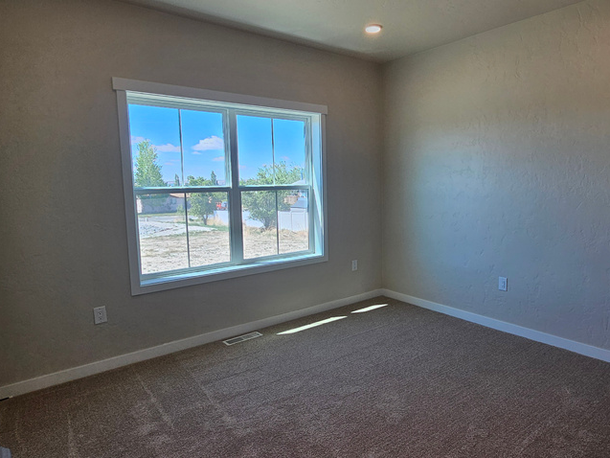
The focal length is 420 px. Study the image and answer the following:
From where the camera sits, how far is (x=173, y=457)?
2.01 m

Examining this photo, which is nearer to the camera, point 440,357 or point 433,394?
point 433,394

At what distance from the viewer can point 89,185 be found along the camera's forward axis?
9.34ft

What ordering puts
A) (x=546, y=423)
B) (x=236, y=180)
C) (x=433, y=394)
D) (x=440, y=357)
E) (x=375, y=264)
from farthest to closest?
(x=375, y=264), (x=236, y=180), (x=440, y=357), (x=433, y=394), (x=546, y=423)

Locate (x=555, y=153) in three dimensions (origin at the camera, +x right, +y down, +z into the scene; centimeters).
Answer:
(183, -55, 286)

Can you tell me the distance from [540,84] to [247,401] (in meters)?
2.96

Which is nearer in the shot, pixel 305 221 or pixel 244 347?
pixel 244 347

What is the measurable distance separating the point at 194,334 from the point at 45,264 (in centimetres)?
112

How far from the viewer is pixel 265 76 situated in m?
3.47

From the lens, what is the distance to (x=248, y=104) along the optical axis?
3.42m

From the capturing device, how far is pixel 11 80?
8.40 ft

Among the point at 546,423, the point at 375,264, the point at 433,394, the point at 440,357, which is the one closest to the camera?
the point at 546,423

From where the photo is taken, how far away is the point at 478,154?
338cm

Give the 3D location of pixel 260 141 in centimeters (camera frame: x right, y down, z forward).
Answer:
(-37, -76, 368)

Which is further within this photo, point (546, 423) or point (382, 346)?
point (382, 346)

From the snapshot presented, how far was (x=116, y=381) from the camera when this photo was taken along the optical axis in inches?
110

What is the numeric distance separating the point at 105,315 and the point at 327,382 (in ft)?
5.13

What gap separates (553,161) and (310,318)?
2.40 m

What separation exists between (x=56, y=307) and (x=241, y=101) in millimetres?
1929

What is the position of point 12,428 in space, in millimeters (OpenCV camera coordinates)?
(-1496, 1034, 2322)

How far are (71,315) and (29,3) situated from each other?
6.17 feet

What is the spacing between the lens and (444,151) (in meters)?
3.66

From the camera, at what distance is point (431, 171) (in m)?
3.80
